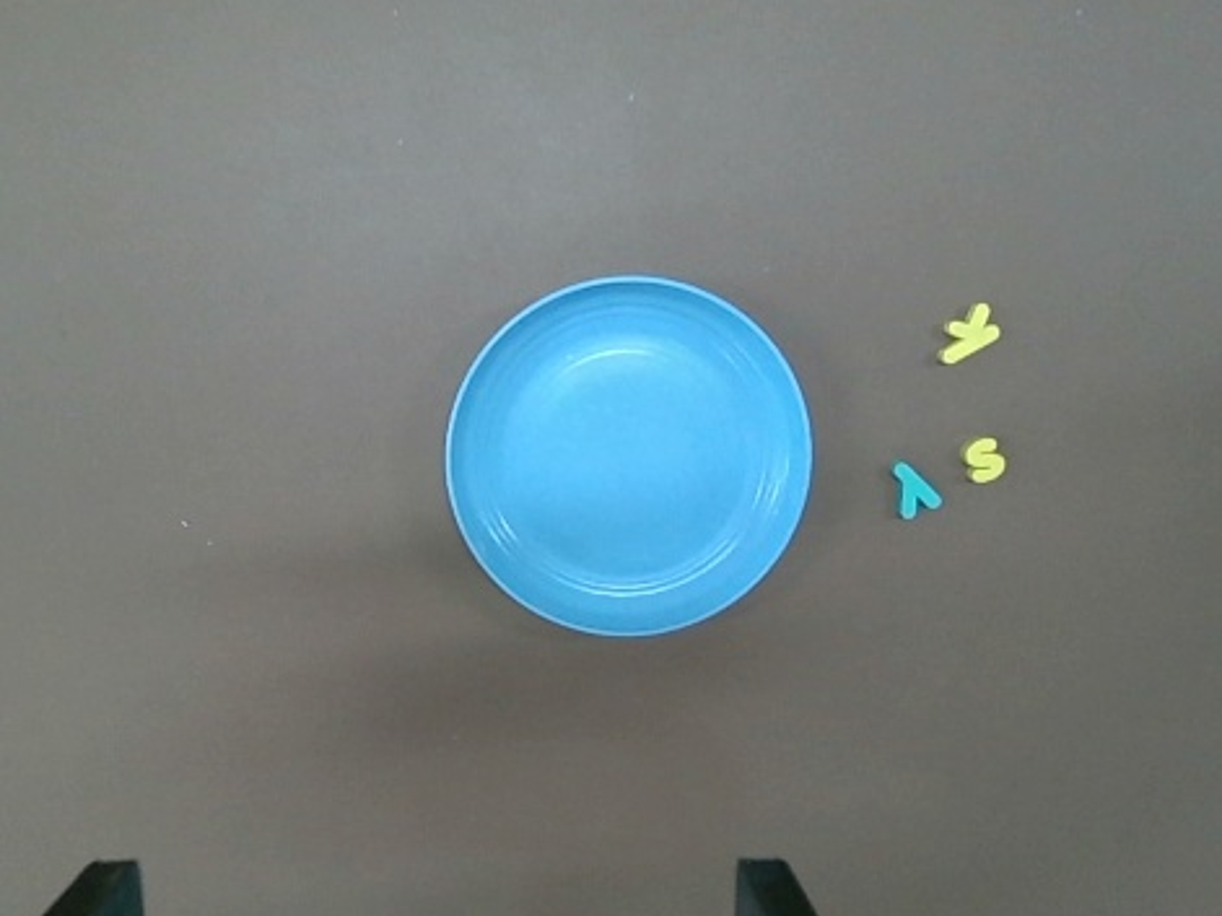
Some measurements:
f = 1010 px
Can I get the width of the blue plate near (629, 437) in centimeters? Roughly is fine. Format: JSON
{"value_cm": 20}

